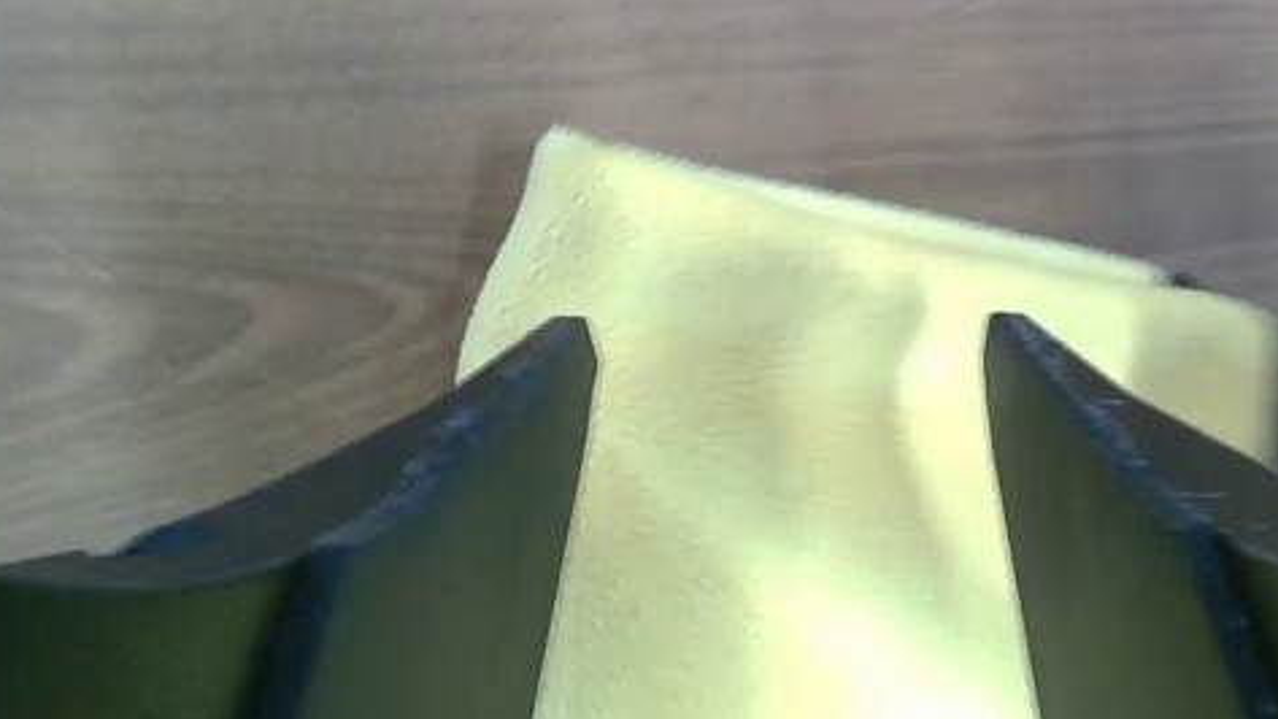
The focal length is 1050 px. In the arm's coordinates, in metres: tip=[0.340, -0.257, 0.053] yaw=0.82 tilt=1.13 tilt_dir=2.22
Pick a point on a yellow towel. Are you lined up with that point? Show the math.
Yellow towel: pixel (790, 677)
Where the gripper would land if lowered vertically: (711, 354)
Gap right in the image ~ 0.015 m
Gap up in the image ~ -0.054 m
Image right, in the arm's axes = (cos(yaw), sin(yaw)) = (cos(0.82), sin(0.82)) = (0.682, 0.731)
Image up, in the arm's axes = (-sin(yaw), cos(yaw)) = (-0.731, 0.682)
Move = gap right * image right + gap up * image up = 0.015 * (0.682, 0.731) + (-0.054) * (-0.731, 0.682) = (0.050, -0.026) m
Target = tip + move = (0.340, -0.257) + (0.050, -0.026) = (0.390, -0.283) m
Distance to move = sqrt(0.050**2 + (-0.026)**2) = 0.056 m
Lined up (within 0.02 m)? 0.056 >= 0.02, so no
